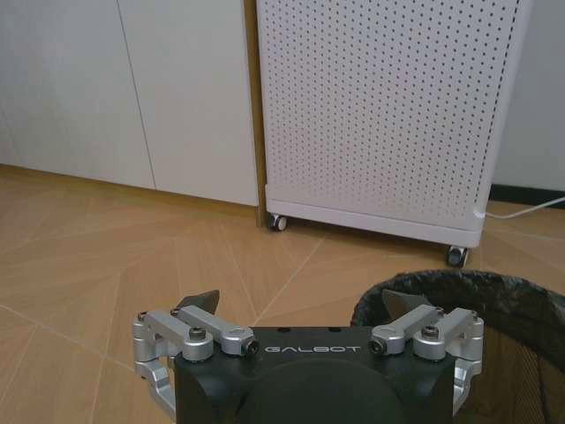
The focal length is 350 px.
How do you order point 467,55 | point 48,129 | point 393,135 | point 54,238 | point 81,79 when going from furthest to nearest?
point 48,129 > point 81,79 > point 54,238 > point 393,135 > point 467,55

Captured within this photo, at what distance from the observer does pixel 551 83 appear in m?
0.99

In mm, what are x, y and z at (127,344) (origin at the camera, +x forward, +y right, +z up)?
(641, -290, -235)

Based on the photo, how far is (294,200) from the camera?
97.1 cm

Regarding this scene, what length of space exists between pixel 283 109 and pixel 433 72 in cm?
35.2

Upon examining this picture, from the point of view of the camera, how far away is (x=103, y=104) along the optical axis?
1.13m

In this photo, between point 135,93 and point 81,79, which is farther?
point 81,79

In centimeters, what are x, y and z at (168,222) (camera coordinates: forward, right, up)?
(112.4, -37.4, -1.6)

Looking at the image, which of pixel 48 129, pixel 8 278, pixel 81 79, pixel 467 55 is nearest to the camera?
pixel 467 55

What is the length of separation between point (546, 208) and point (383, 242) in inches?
23.43

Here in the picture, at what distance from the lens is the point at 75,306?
75.0cm

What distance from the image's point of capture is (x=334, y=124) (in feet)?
2.73

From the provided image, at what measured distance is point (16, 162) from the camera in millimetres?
1523

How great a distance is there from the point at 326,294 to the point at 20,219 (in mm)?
1086

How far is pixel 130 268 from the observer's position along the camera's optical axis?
0.89 m

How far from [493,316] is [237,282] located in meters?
0.56

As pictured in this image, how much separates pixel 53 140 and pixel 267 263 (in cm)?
104.2

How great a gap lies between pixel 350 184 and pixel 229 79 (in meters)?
0.41

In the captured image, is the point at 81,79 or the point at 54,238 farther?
the point at 81,79

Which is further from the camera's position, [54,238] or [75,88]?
[75,88]

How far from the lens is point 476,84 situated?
67.0 cm

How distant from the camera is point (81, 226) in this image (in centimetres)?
111.1

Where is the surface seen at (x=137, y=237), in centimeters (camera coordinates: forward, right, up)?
(103.7, -43.8, -6.0)
